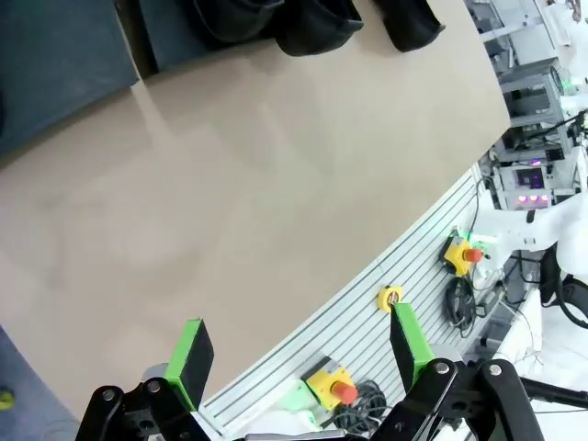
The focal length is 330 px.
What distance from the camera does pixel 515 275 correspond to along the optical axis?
275.9cm

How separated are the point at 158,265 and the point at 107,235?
0.070 metres

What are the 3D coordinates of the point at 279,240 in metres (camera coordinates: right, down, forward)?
(-0.021, 0.019, 0.443)

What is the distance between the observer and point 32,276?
283 millimetres

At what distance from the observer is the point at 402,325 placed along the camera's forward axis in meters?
0.121

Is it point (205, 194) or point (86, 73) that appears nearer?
point (86, 73)

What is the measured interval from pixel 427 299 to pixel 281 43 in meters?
0.733

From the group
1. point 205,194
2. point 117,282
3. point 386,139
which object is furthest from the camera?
point 386,139

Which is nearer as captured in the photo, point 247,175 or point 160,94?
point 160,94

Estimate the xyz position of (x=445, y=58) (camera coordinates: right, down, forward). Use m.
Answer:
(0.344, -0.387, 0.648)

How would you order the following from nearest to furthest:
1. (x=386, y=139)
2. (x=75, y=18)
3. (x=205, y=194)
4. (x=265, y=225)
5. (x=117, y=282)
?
(x=75, y=18) → (x=117, y=282) → (x=205, y=194) → (x=265, y=225) → (x=386, y=139)

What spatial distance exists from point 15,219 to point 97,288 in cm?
12.6

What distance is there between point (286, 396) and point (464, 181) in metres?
0.762

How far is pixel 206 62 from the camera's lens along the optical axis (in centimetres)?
38.1

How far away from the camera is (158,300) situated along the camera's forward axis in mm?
361

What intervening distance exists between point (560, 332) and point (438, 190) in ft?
10.557

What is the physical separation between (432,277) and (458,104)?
44.8 centimetres

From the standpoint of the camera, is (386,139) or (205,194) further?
(386,139)

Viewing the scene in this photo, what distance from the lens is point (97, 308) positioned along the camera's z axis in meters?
0.324

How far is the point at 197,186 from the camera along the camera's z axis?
38.4 centimetres

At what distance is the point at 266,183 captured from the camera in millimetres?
431

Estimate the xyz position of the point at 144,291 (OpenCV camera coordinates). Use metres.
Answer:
(-0.174, 0.076, 0.353)

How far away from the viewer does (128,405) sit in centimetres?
9.3
